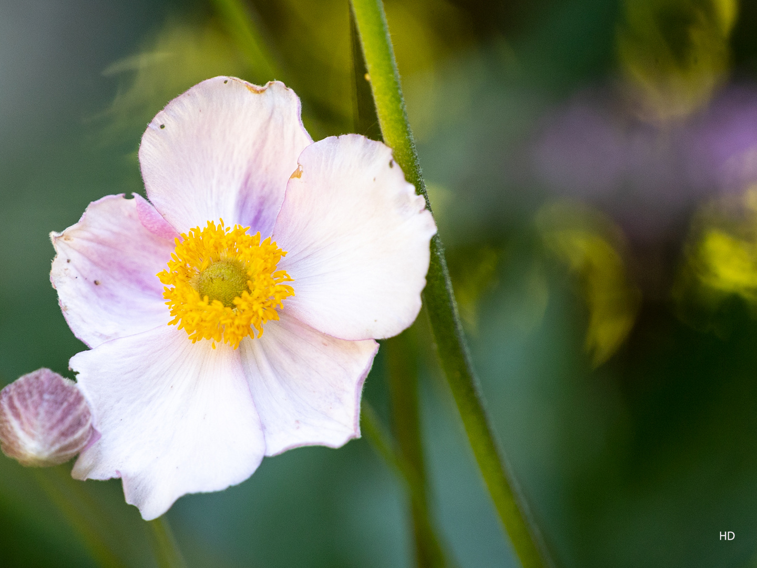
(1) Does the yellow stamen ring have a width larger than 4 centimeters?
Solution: Nope.
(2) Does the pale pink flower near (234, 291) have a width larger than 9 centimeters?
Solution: Nope.
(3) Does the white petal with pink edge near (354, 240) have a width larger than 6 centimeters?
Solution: Nope.
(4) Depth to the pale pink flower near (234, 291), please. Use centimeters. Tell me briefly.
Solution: The camera is 16.2 centimeters from the pale pink flower near (234, 291).
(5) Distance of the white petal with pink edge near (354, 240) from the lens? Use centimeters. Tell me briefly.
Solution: I'd estimate 14.8 centimeters.
